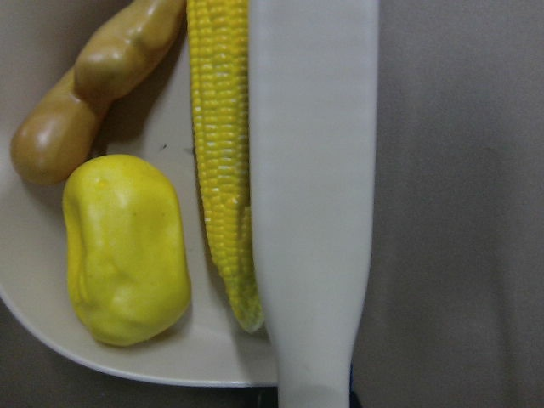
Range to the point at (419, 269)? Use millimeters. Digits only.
213
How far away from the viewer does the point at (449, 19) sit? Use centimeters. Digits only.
20.9
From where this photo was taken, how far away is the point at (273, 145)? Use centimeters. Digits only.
11.3
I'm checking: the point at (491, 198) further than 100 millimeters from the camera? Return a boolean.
true
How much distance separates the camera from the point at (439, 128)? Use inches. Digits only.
8.3
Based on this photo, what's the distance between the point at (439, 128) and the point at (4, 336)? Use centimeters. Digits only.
30.5
